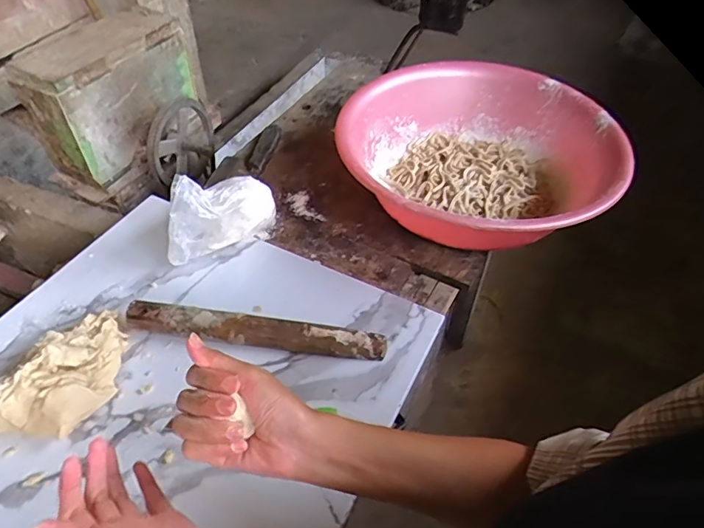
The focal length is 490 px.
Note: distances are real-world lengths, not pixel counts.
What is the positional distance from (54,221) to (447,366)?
115.9 cm

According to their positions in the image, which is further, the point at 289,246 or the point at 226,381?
the point at 289,246

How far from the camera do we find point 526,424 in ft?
5.079

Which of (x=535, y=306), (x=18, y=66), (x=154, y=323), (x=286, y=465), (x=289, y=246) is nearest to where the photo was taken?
(x=286, y=465)

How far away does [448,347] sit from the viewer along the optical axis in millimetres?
1576

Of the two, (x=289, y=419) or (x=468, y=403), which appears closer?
(x=289, y=419)

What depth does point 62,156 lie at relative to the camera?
40.46 inches

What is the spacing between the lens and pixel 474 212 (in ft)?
2.449

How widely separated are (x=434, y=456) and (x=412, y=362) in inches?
8.41

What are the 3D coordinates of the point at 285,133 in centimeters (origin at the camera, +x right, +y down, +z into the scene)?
(-12.4, -24.4, 91.9)

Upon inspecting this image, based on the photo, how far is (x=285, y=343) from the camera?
577mm

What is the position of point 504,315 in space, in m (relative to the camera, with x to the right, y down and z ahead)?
(0.571, 0.194, 1.829)

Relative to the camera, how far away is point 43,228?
109.4cm

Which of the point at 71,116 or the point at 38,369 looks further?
the point at 71,116

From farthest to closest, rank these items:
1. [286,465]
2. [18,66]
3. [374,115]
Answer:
[18,66]
[374,115]
[286,465]

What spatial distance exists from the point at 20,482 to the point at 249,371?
323mm

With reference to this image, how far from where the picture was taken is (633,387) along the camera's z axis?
1.543m

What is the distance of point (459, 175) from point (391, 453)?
0.532 meters

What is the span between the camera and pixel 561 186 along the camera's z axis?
0.790m

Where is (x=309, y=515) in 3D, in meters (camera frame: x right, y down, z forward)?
(-0.041, 0.240, 0.468)

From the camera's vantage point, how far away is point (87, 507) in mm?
342

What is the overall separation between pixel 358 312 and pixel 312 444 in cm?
29.2

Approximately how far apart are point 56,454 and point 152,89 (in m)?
0.846
